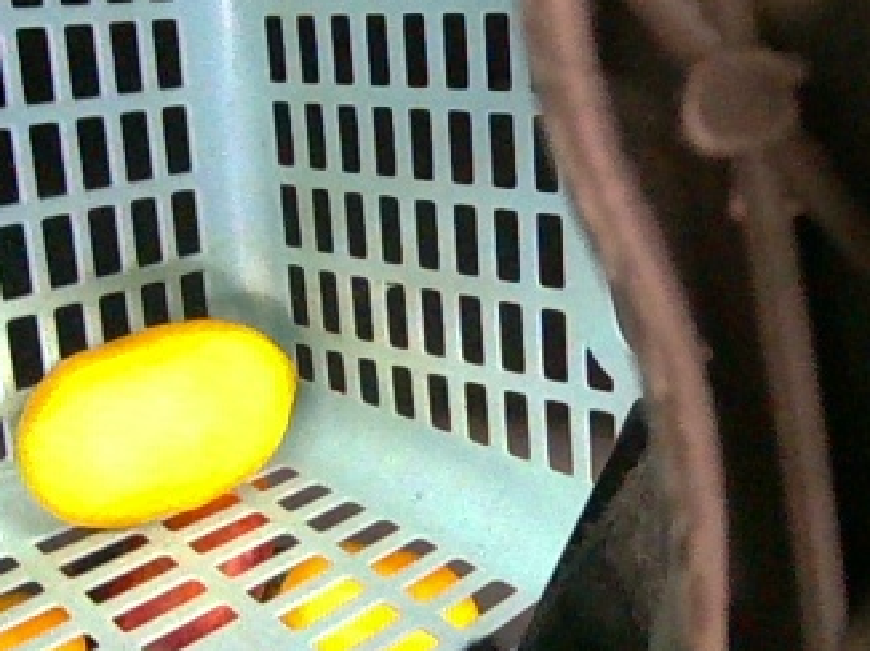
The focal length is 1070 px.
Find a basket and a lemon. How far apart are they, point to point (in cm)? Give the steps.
Basket: pixel (129, 28), depth ~ 32.0 cm
Lemon: pixel (158, 417), depth ~ 29.7 cm
Gap in the image plane ~ 11.4 cm
Depth gap = 32.0 - 29.7 = 2.3 cm
Straight-line distance = sqrt(gap in the image plane**2 + depth gap**2) = sqrt(11.4**2 + 2.3**2) = 11.6 cm
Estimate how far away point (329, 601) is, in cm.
28.8
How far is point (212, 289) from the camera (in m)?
0.351
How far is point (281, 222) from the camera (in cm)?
35.2
